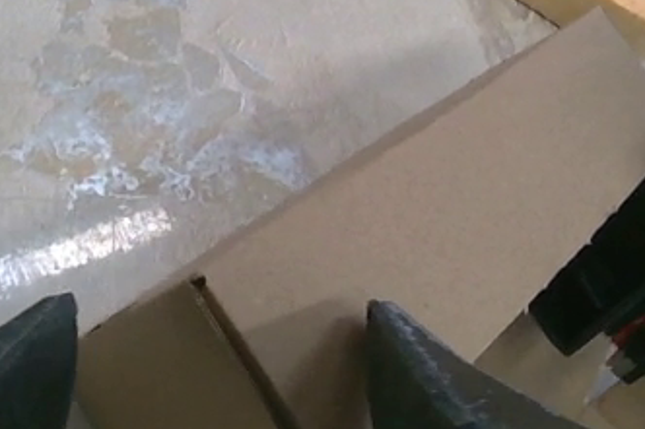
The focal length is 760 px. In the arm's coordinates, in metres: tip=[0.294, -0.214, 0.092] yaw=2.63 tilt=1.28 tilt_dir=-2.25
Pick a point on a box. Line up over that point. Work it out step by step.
Box: at (220, 393)
Spot straight below the gripper: (219, 315)
Error right in the picture ~ 0.003 m
Error up in the picture ~ -0.014 m
Picture right, in the arm's axes = (cos(yaw), sin(yaw)) = (cos(2.63), sin(2.63)) = (-0.872, 0.490)
Picture up, in the arm's axes = (-sin(yaw), cos(yaw)) = (-0.490, -0.872)
Move = error right * picture right + error up * picture up = 0.003 * (-0.872, 0.490) + (-0.014) * (-0.490, -0.872) = (0.004, 0.014) m
Goal = tip + move = (0.294, -0.214) + (0.004, 0.014) = (0.298, -0.200) m
Length of the move = sqrt(0.004**2 + 0.014**2) = 0.015 m
Lined up before the move (within 0.02 m)? 0.015 < 0.02, so yes
